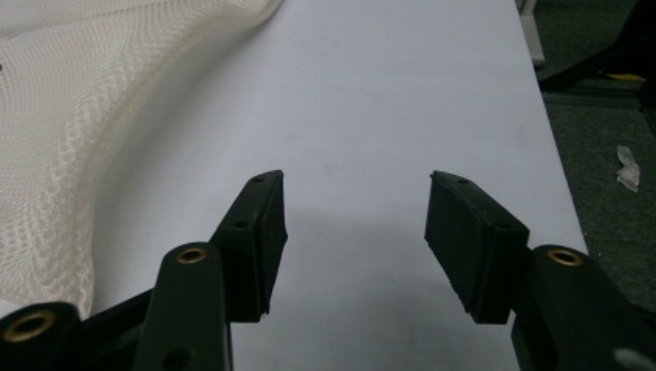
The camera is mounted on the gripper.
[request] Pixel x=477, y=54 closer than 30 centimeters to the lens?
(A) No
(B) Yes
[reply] (B) Yes
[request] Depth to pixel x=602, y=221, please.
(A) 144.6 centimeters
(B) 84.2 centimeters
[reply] (B) 84.2 centimeters
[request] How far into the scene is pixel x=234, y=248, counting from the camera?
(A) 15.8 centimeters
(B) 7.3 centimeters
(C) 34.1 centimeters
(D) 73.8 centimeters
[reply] (B) 7.3 centimeters
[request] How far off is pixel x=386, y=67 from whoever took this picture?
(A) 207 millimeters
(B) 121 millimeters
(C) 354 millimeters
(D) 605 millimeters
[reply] (A) 207 millimeters
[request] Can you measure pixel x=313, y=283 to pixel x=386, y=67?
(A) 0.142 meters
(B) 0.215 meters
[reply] (A) 0.142 meters
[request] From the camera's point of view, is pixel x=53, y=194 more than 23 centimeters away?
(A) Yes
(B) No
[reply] (B) No
